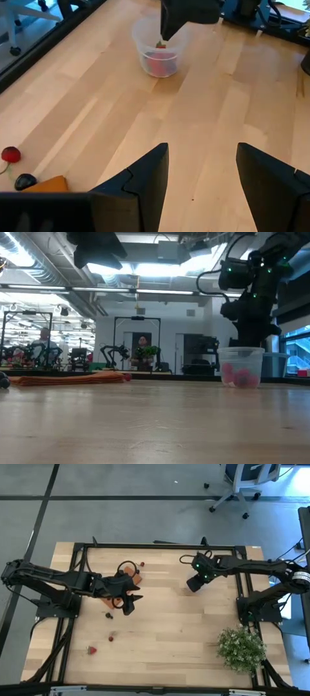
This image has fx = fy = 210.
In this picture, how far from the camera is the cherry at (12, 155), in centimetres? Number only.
30.4

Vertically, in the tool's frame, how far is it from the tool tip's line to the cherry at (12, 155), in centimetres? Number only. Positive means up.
-9.9

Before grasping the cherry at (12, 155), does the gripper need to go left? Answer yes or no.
Yes.

